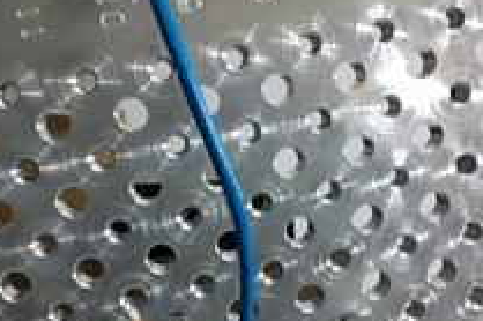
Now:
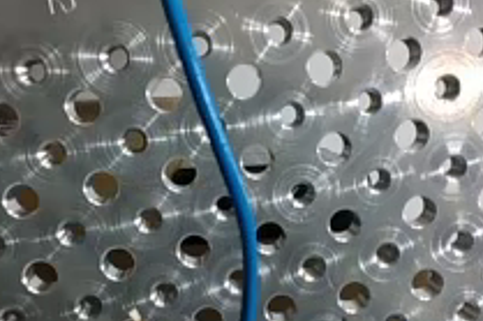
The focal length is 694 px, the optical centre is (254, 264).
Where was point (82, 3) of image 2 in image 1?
[52, 32]
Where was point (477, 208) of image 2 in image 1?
[419, 215]
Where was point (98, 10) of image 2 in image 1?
[67, 37]
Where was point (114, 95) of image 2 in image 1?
[83, 116]
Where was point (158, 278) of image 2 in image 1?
[127, 284]
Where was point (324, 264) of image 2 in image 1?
[282, 268]
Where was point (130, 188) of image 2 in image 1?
[100, 201]
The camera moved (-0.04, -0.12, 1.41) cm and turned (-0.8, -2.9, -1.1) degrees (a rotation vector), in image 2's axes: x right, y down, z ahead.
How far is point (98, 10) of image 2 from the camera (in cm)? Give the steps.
Same point in image 1: (67, 37)
Lens distortion: small
With the camera's turn undone = (67, 37) rotated by (0.8, 2.9, 1.1) degrees = (108, 26)
Shift in y = 26 - 10 = 16 px
Pixels from centre = 26 - 264 = -238 px
Depth = (focal length × move down - pixels from centre × move ahead) / shift = (694 × (-0.12) - (-238) × 1.41) / 16 = (-83.28 - (-335.58)) / 16 = 252.3 / 16 = 15.8 cm
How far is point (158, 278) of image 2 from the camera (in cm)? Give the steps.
Same point in image 1: (127, 284)
Lens distortion: small
With the camera's turn undone = (127, 284) rotated by (0.8, 2.9, 1.1) degrees = (163, 272)
Shift in y = 272 - 278 = -6 px, too small to triangulate
Depth by eye ≈ 18.2 cm
